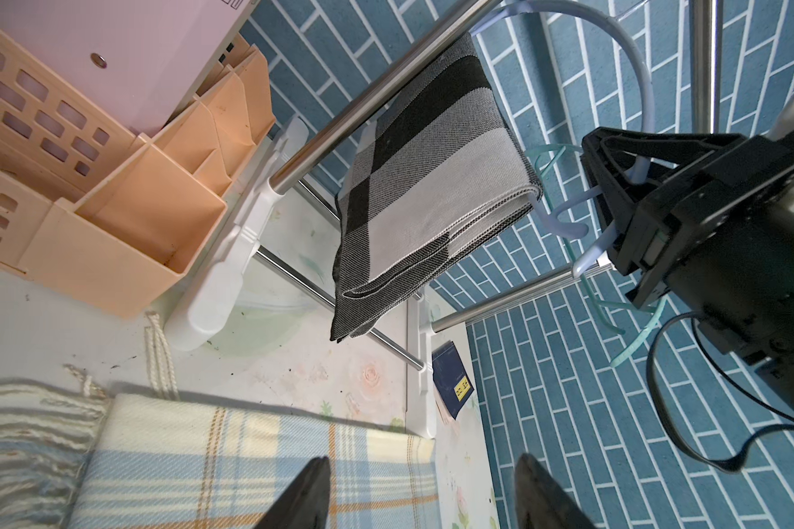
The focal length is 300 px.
| Up/down to aim the fingers at the plaid cloth near x=441, y=180 (camera frame) | Up. |
| hand lateral shift for the plaid cloth near x=441, y=180 | 2 cm to the right. |
| the plaid cloth near x=441, y=180 ahead of fingertips along the approach axis | 22 cm. |
